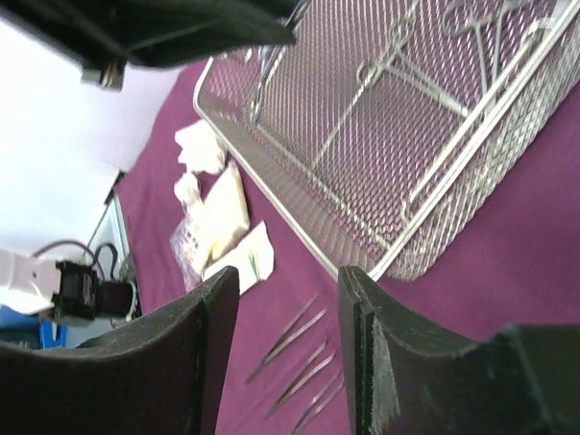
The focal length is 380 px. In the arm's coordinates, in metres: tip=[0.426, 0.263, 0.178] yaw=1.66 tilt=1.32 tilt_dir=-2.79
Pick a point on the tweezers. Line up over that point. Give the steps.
Tweezers: pixel (308, 415)
Spot straight below the gripper: (454, 306)
Gap right in the picture ≈ -0.140 m
Gap up in the picture ≈ -0.080 m
Picture right, in the arm's axes = (cos(yaw), sin(yaw)) = (cos(1.66), sin(1.66)) = (-0.089, 0.996)
Picture up, in the arm's axes = (-sin(yaw), cos(yaw)) = (-0.996, -0.089)
Move = gap right × picture right + gap up × picture up = -0.140 × (-0.089, 0.996) + (-0.080) × (-0.996, -0.089) = (0.092, -0.132) m
Target = tip + move = (0.426, 0.263) + (0.092, -0.132) = (0.518, 0.131) m
Length of the move = √(0.092² + (-0.132)²) = 0.161 m
Lined up already (within 0.02 m)? 0.161 ≥ 0.02, so no
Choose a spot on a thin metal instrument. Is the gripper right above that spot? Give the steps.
Thin metal instrument: pixel (295, 381)
Spot straight below the gripper: (454, 306)
Gap right in the picture ≈ -0.154 m
Gap up in the picture ≈ -0.053 m
Picture right, in the arm's axes = (cos(yaw), sin(yaw)) = (cos(1.66), sin(1.66)) = (-0.089, 0.996)
Picture up, in the arm's axes = (-sin(yaw), cos(yaw)) = (-0.996, -0.089)
Move = gap right × picture right + gap up × picture up = -0.154 × (-0.089, 0.996) + (-0.053) × (-0.996, -0.089) = (0.066, -0.149) m
Target = tip + move = (0.426, 0.263) + (0.066, -0.149) = (0.492, 0.114) m
Length of the move = √(0.066² + (-0.149)²) = 0.163 m
Lined up (within 0.02 m)? 0.163 ≥ 0.02, so no
